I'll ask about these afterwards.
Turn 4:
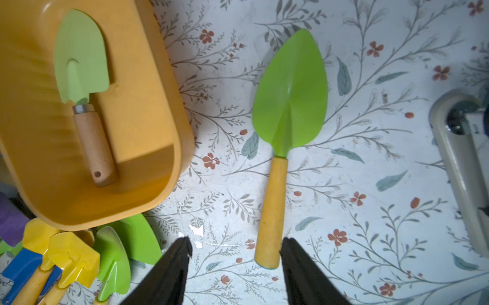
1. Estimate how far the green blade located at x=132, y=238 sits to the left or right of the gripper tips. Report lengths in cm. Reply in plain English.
The side-to-side move that centers the gripper on the green blade located at x=132, y=238 is 13.7 centimeters left.
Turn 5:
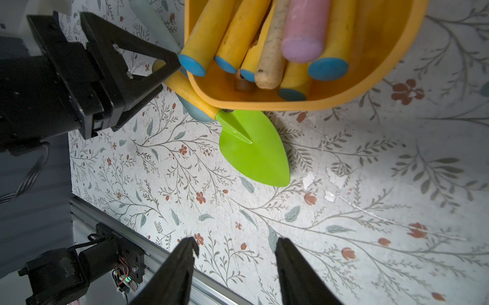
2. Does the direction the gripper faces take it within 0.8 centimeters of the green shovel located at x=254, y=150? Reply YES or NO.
NO.
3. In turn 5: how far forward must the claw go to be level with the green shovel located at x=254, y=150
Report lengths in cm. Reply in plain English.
The forward offset of the green shovel located at x=254, y=150 from the gripper's fingertips along the approach axis is 12.2 centimeters.
